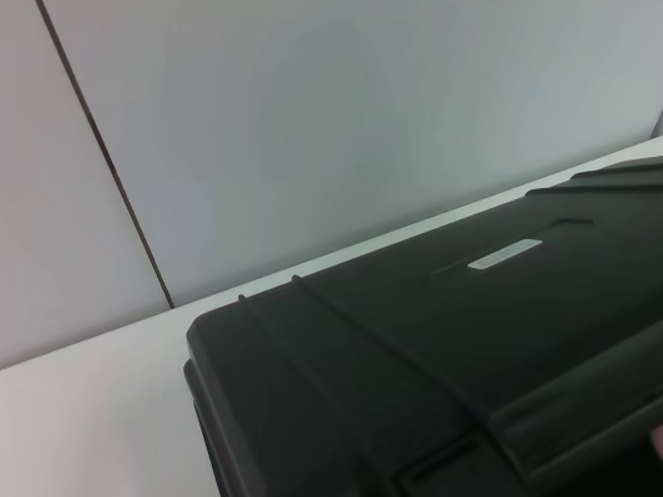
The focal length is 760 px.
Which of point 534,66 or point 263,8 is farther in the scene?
point 534,66

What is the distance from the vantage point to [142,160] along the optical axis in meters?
0.431

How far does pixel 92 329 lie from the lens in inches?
20.25

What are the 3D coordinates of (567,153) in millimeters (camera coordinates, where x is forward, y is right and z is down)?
(594, 185, -74)

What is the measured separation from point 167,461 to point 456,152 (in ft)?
0.922

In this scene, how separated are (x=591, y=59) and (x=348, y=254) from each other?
217 millimetres

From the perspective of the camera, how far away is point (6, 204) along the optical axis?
1.367 ft

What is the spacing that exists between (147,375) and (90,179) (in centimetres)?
12.7

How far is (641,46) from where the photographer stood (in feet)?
1.770

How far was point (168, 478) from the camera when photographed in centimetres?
43.6

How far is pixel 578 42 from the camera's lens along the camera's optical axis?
1.675ft

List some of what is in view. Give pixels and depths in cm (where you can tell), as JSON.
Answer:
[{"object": "lid", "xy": [479, 317]}, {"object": "pale panelled wall", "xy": [330, 91], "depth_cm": 44.9}]

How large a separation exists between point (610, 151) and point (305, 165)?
275 millimetres

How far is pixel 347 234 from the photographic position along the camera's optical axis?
55.3 centimetres

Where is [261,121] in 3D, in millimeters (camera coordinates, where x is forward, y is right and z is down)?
(445, -41, -74)

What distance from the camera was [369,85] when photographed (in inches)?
18.06
